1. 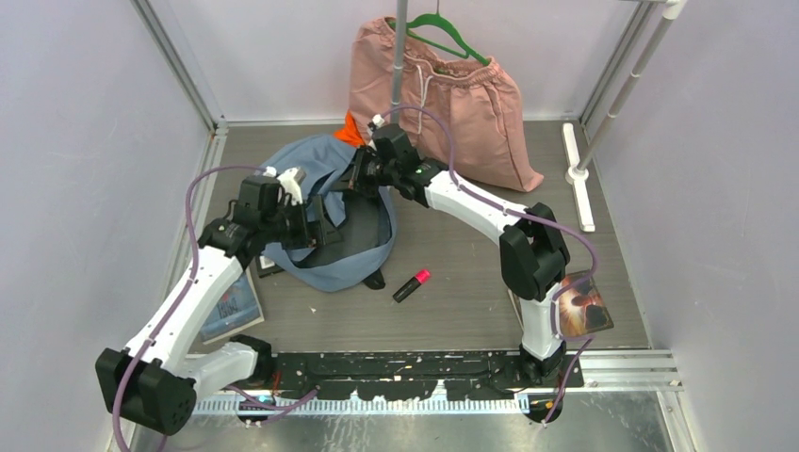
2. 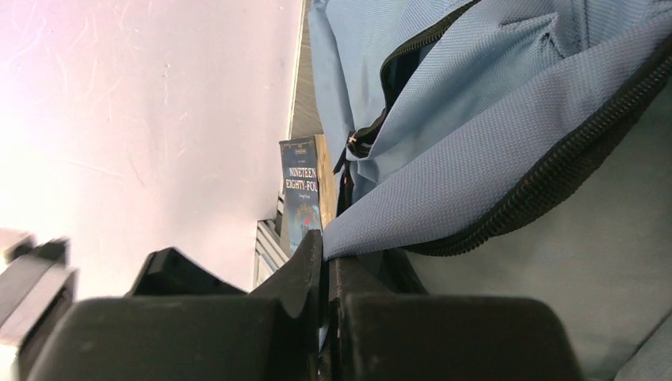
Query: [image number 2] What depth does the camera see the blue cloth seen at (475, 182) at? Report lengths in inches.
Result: 4.4
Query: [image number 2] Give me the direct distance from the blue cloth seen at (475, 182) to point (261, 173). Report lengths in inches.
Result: 23.3
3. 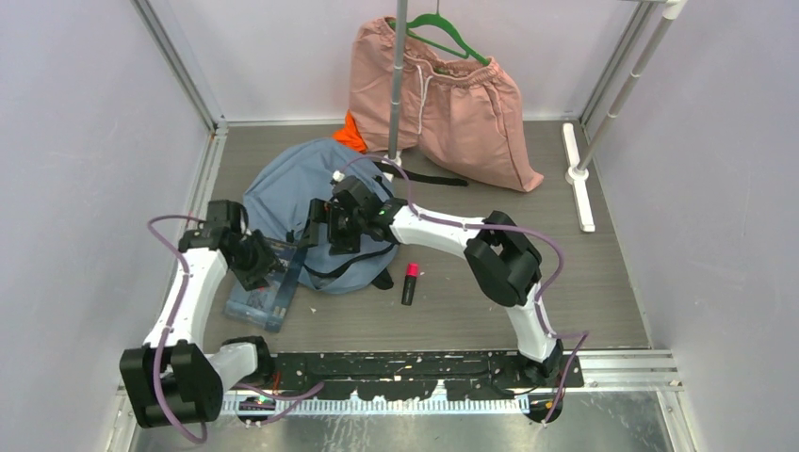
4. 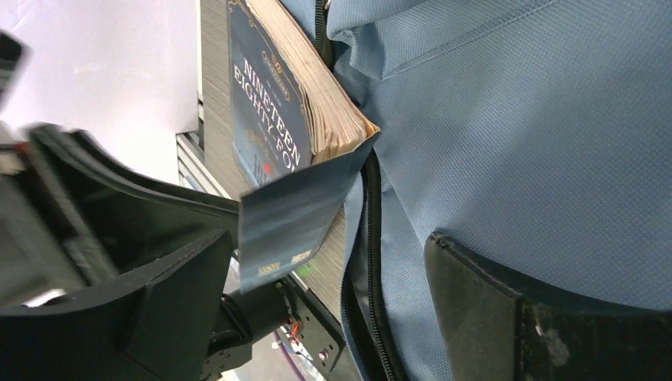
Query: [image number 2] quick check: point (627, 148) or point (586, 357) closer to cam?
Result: point (627, 148)
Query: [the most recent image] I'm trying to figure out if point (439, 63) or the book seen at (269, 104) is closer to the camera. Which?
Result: point (439, 63)
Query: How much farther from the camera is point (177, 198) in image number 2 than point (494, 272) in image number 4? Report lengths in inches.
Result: 19.9
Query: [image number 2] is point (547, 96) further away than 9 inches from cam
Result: no
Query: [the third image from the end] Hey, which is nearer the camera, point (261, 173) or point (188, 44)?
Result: point (188, 44)
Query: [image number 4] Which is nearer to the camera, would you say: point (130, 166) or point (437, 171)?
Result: point (437, 171)
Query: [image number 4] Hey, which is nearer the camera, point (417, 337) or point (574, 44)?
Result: point (574, 44)
